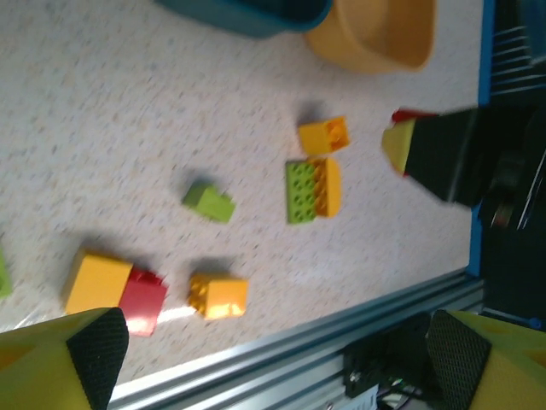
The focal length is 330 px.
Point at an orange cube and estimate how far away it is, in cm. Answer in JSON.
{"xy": [217, 295], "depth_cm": 27.7}
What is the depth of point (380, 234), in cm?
45.3
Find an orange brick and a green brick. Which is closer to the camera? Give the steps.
Orange brick: at (323, 136), depth ≈ 32.4 cm
Green brick: at (209, 204), depth ≈ 26.6 cm
Comparison: 26.6 < 32.4
Closer: green brick
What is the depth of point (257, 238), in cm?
33.4
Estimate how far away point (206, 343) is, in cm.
30.8
